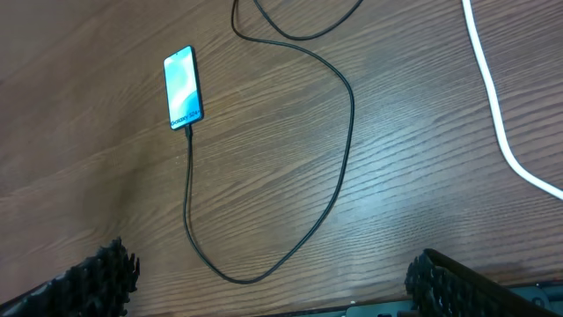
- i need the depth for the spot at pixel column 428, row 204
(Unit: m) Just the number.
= 0.350
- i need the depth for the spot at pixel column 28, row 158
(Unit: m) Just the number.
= 0.760
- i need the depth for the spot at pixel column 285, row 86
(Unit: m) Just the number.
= 0.460
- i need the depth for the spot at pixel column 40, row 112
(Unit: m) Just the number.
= 0.770
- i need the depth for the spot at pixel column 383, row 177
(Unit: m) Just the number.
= 0.377
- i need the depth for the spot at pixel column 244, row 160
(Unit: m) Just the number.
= 0.471
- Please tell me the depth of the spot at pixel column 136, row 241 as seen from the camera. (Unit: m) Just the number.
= 0.546
